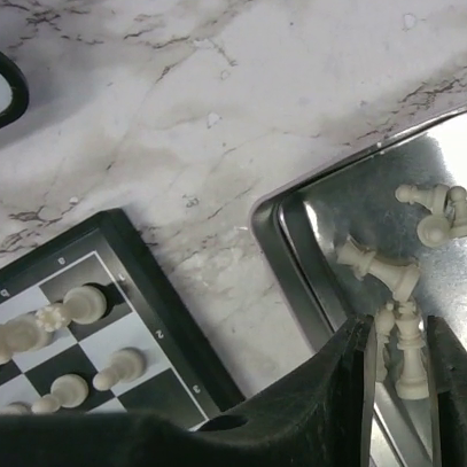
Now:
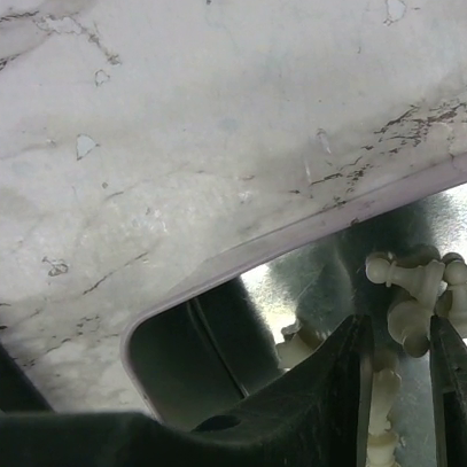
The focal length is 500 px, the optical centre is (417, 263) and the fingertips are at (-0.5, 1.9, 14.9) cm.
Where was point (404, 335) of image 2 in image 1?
[423, 232]
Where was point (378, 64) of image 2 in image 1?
[399, 57]
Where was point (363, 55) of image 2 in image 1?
[389, 51]
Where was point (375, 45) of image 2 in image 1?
[397, 44]
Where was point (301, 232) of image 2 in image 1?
[340, 162]
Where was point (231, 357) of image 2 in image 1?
[304, 261]
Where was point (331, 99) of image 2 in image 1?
[369, 81]
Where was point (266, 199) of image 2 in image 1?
[327, 149]
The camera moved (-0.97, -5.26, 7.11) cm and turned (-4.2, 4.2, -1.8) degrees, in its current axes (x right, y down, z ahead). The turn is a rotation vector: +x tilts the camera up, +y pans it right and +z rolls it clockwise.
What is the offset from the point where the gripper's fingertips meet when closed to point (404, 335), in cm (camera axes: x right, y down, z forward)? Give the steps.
Same point in image 1: (423, 232)
Lens distortion: small
With the camera's turn undone = (423, 232) rotated by (4.2, -4.2, 1.8) degrees = (388, 195)
Shift in y = 195 - 335 = -140 px
Pixels from centre = 195 - 263 = -68 px
Depth = (focal length * move down - pixels from centre * move ahead) / shift = (500 * (-5.26) - (-68) * 7.11) / (-140) = (-2630 - (-483.48)) / (-140) = -2146.52 / (-140) = 15.3 cm
Right of the camera = (x - centre x) * depth / focal length = (404 - 417) * 15.3 / 500 = -0.4 cm
Down from the camera = (y - centre y) * depth / focal length = (335 - 263) * 15.3 / 500 = 2.2 cm
Offset = (right, down, depth) - fingertips = (-0.4, 2.2, 15.3) - (-0.5, 1.9, 14.9) = (0.1, 0.3, 0.4) cm
Between the fingers? yes
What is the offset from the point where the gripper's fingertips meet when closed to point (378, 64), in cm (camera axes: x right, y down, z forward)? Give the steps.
Same point in image 1: (399, 57)
Lens distortion: small
With the camera's turn undone = (399, 57) rotated by (4.2, -4.2, 1.8) degrees = (368, 10)
Shift in y = 10 - 64 = -54 px
Pixels from centre = 10 - 263 = -253 px
Depth = (focal length * move down - pixels from centre * move ahead) / shift = (500 * (-5.26) - (-253) * 7.11) / (-54) = (-2630 - (-1798.83)) / (-54) = -831.17 / (-54) = 15.4 cm
Right of the camera = (x - centre x) * depth / focal length = (378 - 417) * 15.4 / 500 = -1.2 cm
Down from the camera = (y - centre y) * depth / focal length = (64 - 263) * 15.4 / 500 = -6.1 cm
Offset = (right, down, depth) - fingertips = (-1.2, -6.1, 15.4) - (-0.5, 1.9, 14.9) = (-0.7, -8.0, 0.5) cm
Between the fingers? no
